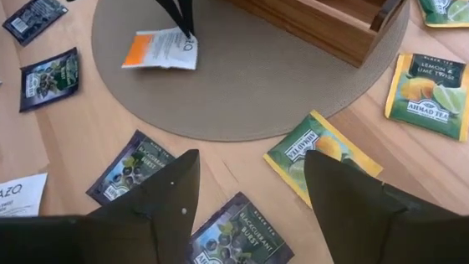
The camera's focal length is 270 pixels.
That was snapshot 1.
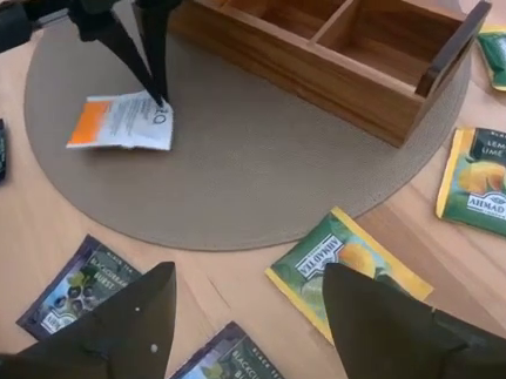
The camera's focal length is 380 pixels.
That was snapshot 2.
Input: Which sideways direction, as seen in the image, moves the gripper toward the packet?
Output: right
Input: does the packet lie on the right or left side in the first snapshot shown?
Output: right
